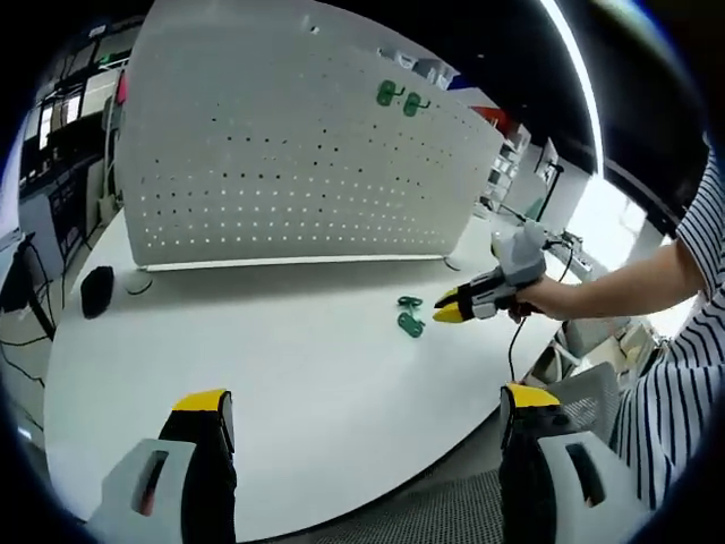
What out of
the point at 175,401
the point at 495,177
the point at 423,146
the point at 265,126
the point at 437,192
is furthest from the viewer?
the point at 495,177

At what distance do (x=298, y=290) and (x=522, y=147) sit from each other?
17.359 ft

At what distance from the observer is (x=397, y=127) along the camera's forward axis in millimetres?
330

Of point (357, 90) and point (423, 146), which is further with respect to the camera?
point (423, 146)

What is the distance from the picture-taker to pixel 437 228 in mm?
538

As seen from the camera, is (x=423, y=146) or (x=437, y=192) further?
(x=437, y=192)

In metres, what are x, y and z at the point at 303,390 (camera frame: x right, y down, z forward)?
(-0.067, 0.122, 0.238)

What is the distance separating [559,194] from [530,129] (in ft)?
5.028

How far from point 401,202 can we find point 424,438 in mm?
392

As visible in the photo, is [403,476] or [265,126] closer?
[403,476]

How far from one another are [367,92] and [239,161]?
205mm

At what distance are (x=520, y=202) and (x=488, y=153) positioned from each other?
5.058m

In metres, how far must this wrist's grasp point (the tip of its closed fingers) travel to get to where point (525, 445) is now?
0.092

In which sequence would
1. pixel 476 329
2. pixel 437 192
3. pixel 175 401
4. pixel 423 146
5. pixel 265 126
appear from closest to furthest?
pixel 175 401 < pixel 265 126 < pixel 423 146 < pixel 476 329 < pixel 437 192

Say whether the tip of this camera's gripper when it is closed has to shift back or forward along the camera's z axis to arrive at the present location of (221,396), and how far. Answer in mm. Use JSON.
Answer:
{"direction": "back", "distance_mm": 36}

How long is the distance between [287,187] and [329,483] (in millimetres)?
371

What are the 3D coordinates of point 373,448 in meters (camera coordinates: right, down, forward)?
(0.009, 0.174, 0.204)

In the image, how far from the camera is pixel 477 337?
39.9cm

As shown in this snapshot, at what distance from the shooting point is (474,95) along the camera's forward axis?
2959 mm

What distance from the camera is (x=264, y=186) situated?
30.4cm

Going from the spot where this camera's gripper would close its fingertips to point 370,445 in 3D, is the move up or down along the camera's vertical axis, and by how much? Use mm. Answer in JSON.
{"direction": "down", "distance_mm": 122}

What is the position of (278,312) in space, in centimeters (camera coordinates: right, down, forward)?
(-12.0, 4.5, 31.6)

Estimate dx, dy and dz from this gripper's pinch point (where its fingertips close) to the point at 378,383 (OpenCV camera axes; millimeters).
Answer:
(20, 77, 150)

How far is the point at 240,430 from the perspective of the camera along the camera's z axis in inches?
6.96

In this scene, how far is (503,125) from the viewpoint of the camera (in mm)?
3543

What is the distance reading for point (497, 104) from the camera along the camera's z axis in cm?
315.7

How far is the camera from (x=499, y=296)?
28.6cm
